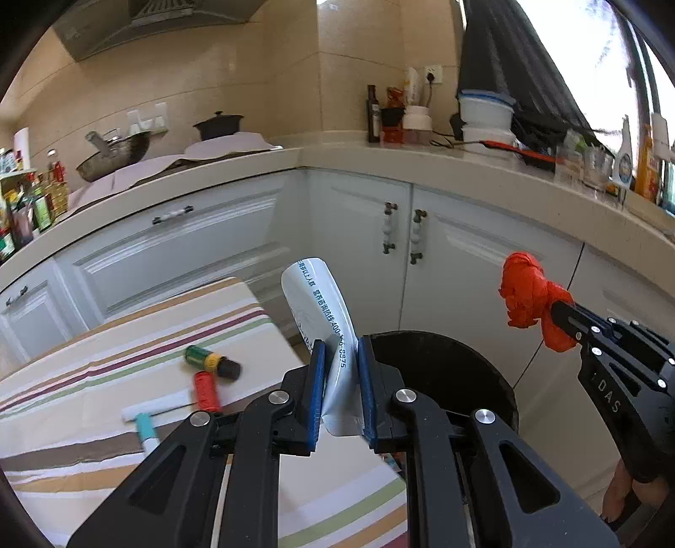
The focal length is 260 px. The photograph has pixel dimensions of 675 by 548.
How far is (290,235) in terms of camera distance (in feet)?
2.702

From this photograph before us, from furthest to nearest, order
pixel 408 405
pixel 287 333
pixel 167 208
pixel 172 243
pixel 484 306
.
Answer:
pixel 287 333
pixel 172 243
pixel 167 208
pixel 484 306
pixel 408 405

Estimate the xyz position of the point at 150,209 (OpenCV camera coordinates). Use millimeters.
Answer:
(-483, -187, 506)

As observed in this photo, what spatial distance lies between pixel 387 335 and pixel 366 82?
36.47 inches

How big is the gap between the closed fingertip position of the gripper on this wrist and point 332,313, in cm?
2.7

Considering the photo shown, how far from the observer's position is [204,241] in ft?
2.127

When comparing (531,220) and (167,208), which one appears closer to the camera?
(531,220)

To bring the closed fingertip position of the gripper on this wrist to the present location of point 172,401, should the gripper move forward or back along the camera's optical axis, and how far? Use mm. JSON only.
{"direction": "forward", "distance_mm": 75}

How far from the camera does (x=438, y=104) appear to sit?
0.802m

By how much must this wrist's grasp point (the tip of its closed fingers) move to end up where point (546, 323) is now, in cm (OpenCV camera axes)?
(15.2, -0.5, 1.5)

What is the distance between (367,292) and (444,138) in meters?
0.673

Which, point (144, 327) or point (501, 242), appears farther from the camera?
point (501, 242)

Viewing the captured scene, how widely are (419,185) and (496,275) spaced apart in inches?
8.81

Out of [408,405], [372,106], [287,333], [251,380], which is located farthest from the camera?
[287,333]

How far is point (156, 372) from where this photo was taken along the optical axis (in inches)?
9.32

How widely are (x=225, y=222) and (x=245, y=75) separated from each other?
862 millimetres

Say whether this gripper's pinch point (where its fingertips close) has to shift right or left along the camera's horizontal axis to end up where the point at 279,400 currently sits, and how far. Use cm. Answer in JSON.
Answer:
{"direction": "left", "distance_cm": 1.9}

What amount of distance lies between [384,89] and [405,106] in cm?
11.9

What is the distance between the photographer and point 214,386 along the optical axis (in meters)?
0.214

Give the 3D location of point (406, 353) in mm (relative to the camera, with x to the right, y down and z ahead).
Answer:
(103, 112, 390)

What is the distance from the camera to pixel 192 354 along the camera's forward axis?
0.240 meters

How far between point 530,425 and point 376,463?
49.4 cm

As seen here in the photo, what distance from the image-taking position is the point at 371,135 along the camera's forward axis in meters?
0.852

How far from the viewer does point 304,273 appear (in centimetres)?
12.3

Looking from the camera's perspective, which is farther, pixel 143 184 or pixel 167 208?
pixel 167 208

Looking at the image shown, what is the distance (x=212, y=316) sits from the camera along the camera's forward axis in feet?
1.078

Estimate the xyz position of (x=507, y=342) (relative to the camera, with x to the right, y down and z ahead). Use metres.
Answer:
(0.321, 0.114, 0.417)
